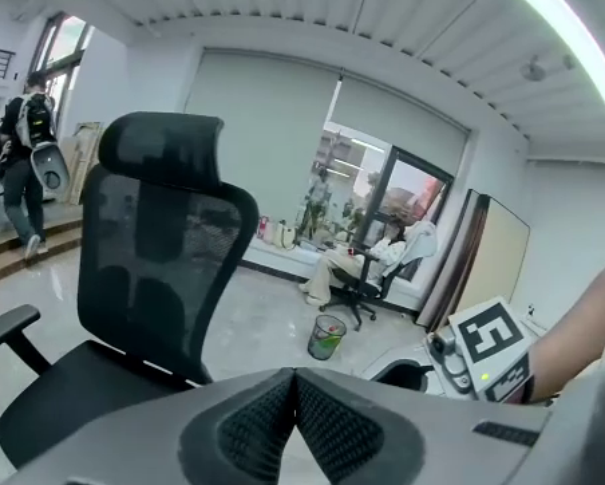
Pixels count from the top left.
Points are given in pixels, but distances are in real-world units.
distance from the spot at pixel (268,330) to the spot at pixel (206,298) is roughly 4 ft
Looking through the camera, the spot at pixel (371,156) is about 8 ft away.
The image puts the spot at pixel (321,215) at a depth of 8 ft.
The camera's distance to the spot at pixel (268,330) comes out to 5 ft.
